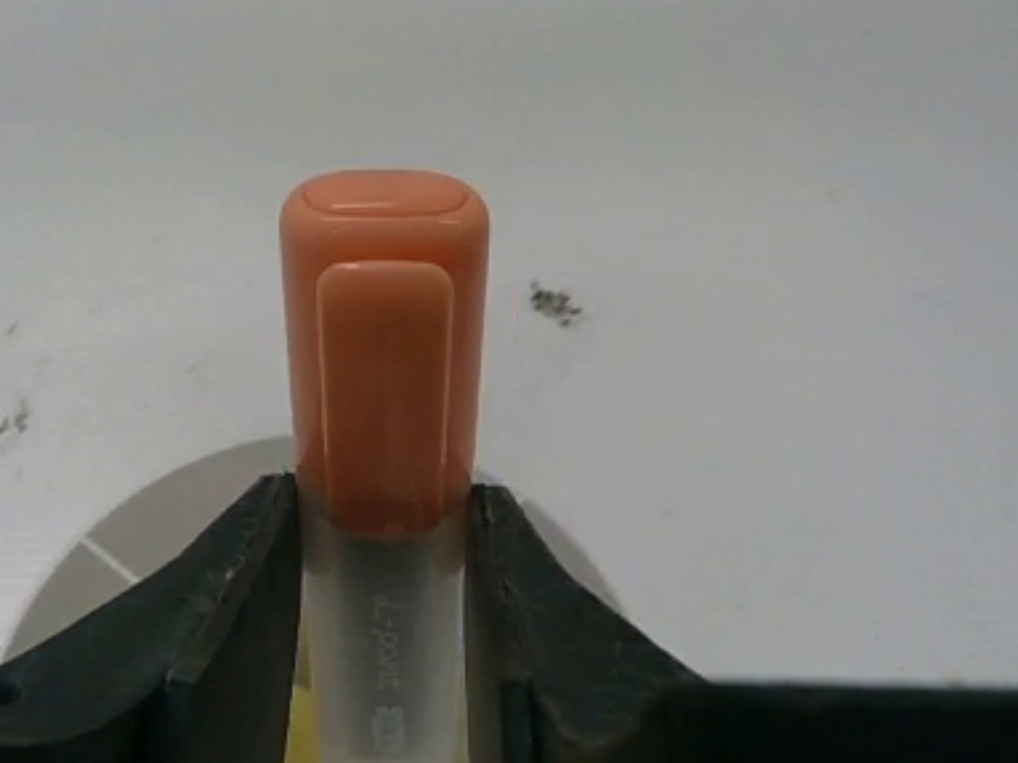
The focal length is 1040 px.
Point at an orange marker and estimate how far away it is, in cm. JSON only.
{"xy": [384, 248], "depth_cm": 11.9}
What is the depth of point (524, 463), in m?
0.359
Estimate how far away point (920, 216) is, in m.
0.434
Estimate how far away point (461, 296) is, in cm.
12.3
